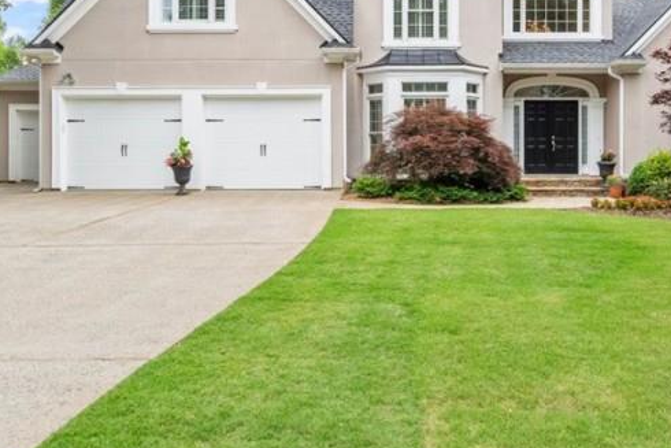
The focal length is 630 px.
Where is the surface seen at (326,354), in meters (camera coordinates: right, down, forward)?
(-0.02, 0.89, 4.55)

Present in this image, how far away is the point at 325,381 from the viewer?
161 inches

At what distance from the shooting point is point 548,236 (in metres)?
8.53

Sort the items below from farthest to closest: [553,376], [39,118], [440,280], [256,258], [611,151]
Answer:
[39,118], [611,151], [256,258], [440,280], [553,376]

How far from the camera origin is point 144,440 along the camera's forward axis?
353cm

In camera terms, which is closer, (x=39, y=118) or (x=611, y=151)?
(x=611, y=151)

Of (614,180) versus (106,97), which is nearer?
(614,180)

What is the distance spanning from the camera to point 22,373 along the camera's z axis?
476 centimetres

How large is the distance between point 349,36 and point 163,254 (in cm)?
934

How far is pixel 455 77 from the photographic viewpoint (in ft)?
49.7

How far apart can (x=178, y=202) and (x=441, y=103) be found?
250 inches

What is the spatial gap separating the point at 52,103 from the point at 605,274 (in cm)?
1463

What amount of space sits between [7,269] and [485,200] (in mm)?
8526

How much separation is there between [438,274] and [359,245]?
183 cm

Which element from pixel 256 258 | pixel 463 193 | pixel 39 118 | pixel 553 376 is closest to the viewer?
pixel 553 376

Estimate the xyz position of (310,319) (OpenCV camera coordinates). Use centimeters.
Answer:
(-15, 76, 534)

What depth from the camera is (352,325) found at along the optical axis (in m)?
5.13

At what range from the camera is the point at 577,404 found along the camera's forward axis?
351cm

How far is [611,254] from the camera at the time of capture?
7.34 metres

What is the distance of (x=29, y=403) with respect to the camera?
4.25 meters

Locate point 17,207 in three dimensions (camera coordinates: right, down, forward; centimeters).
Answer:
(-604, -42, 1381)

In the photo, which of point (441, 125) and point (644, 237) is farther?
point (441, 125)

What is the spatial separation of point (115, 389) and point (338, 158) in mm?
11955
